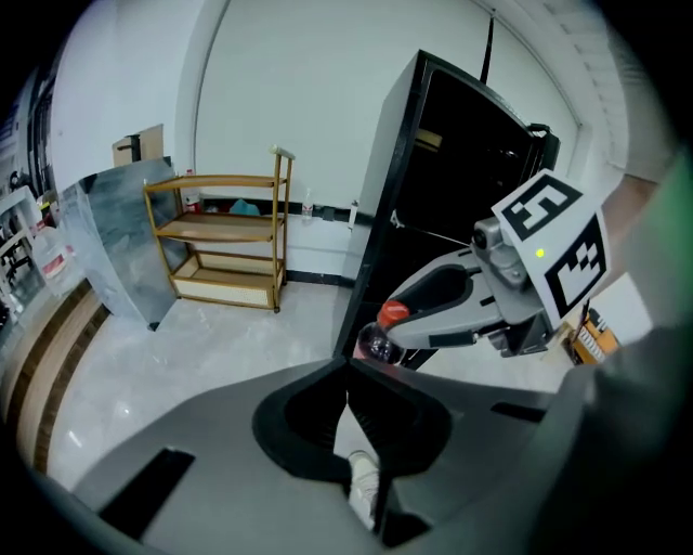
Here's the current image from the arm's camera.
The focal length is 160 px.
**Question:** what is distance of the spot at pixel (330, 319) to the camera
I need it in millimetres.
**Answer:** 968

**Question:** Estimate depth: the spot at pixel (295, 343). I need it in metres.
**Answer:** 0.795

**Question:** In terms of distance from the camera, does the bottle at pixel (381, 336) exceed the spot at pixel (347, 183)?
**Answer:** No.

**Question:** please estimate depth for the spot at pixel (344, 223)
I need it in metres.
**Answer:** 1.184

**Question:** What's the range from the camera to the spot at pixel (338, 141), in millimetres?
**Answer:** 812

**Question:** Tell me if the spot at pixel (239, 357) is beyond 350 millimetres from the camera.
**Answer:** Yes.

